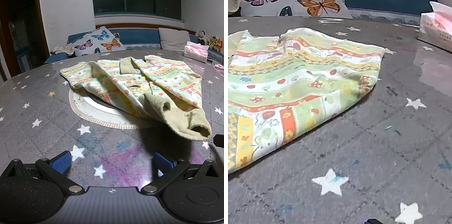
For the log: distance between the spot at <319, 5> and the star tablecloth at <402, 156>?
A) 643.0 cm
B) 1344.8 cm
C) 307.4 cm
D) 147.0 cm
D) 147.0 cm
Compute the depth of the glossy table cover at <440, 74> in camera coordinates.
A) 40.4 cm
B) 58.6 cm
A) 40.4 cm
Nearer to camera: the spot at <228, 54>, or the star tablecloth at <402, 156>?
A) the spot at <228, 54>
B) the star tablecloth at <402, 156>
B) the star tablecloth at <402, 156>
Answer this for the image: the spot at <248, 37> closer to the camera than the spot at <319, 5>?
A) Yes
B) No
A) Yes
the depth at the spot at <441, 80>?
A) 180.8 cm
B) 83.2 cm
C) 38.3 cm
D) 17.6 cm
C) 38.3 cm
